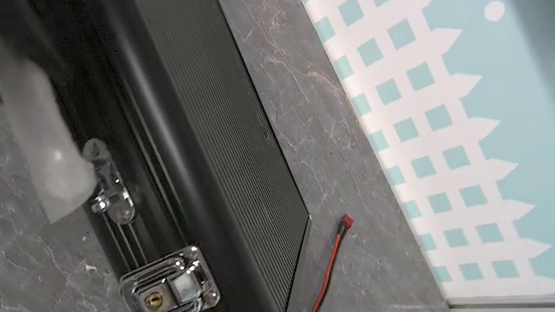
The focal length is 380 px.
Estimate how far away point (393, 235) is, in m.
0.548
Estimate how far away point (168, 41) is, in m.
0.178
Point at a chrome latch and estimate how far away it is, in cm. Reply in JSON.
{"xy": [169, 290], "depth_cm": 15.7}
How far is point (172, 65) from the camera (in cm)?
17.1
